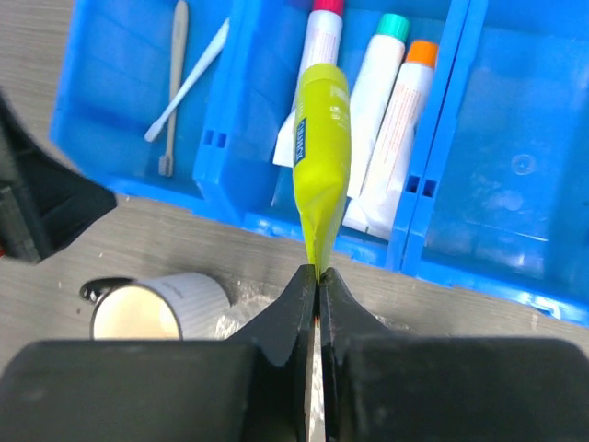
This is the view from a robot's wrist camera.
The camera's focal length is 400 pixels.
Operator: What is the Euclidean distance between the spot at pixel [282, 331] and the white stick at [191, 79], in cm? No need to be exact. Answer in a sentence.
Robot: The actual distance between the spot at pixel [282, 331] and the white stick at [191, 79] is close to 38 cm.
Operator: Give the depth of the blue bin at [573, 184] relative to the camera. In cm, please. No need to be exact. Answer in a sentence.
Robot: The blue bin at [573, 184] sits 32 cm from the camera.
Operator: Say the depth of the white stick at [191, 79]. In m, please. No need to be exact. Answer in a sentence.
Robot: From the viewpoint of this photo, the white stick at [191, 79] is 0.41 m away.
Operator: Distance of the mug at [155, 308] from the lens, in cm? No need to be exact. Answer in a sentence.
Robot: The camera is separated from the mug at [155, 308] by 33 cm.
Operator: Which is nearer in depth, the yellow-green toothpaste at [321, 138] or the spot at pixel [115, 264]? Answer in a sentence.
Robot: In the comparison between the yellow-green toothpaste at [321, 138] and the spot at pixel [115, 264], the closer to the camera is the yellow-green toothpaste at [321, 138].
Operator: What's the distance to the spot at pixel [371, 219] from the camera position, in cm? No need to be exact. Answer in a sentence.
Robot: Relative to the camera, the spot at pixel [371, 219] sits at a depth of 35 cm.
